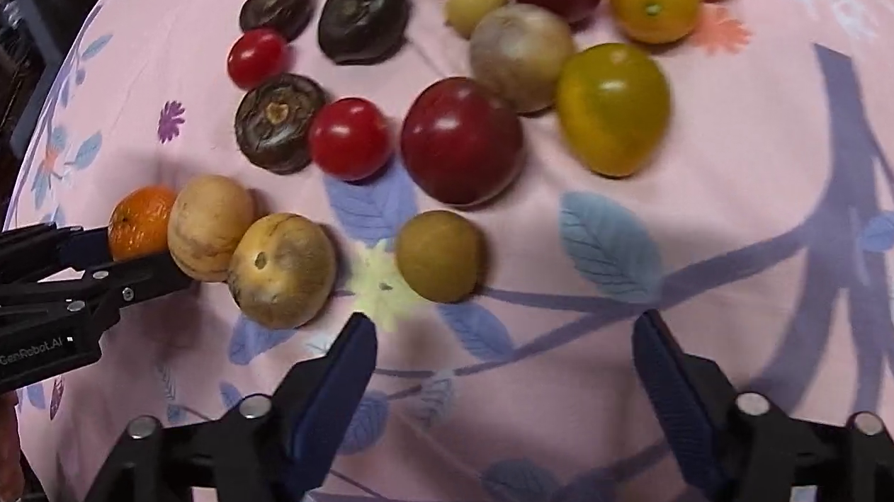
Assess: is the yellow-green tomato located at (611, 105) too wide for a finger spread of 2 centimetres? (Y/N)
Answer:
Y
In the photo, is the yellow-green tomato located at (611, 105) right or left of the small brown fruit located at (438, 253)?
Answer:
right
Looking at the picture, would you say the yellow-green tomato located at (611, 105) is left or right of the tangerine?
Answer:
right
Which way, left or right, should the tangerine be dragged across the image to reach the dark red plum?
Answer:
right
Suppose the fingers open to 7 centimetres. Is the dark red plum narrow enough to slip between them? (Y/N)
Answer:
Y
quick one: in the image, would the small brown fruit located at (438, 253) go down or up to get to the dark red plum?
Answer:
up
